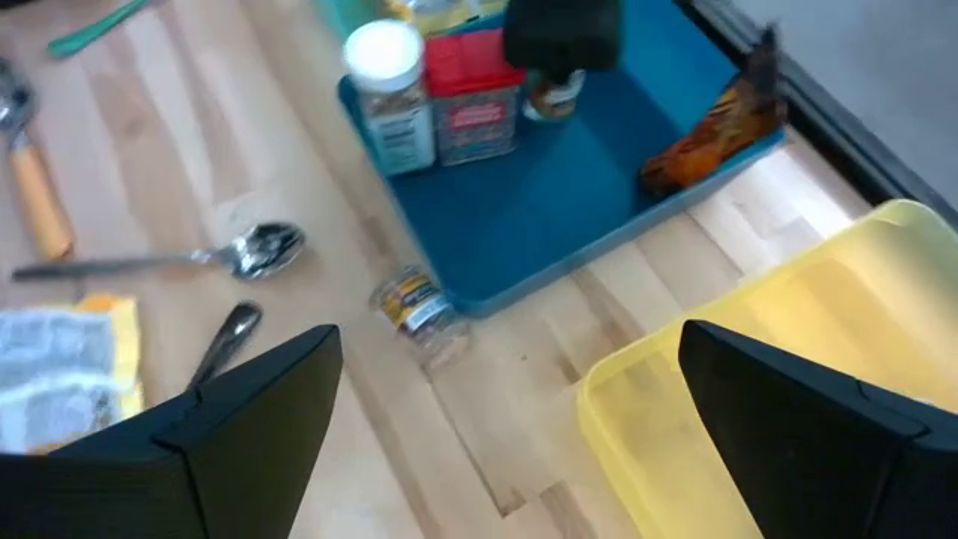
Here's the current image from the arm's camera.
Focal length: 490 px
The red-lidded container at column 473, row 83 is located 0.24 m from the end effector's fingertips.
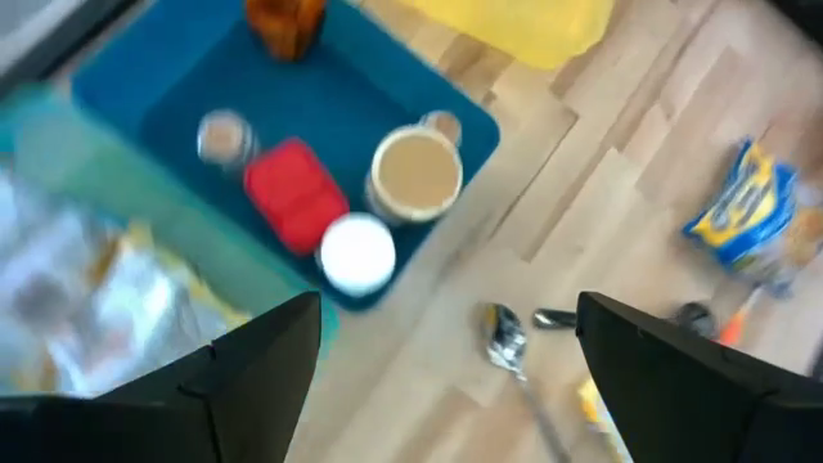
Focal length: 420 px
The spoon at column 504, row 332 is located 0.26 m from the end effector's fingertips.
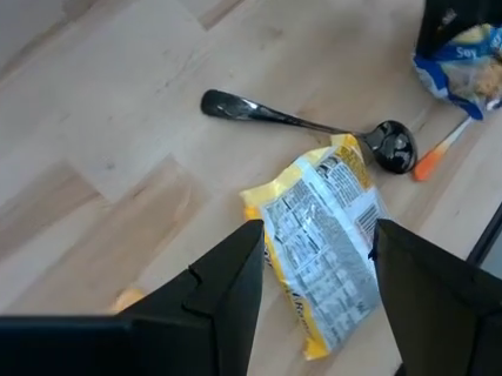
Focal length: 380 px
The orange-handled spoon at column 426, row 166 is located 0.27 m from the end effector's fingertips.
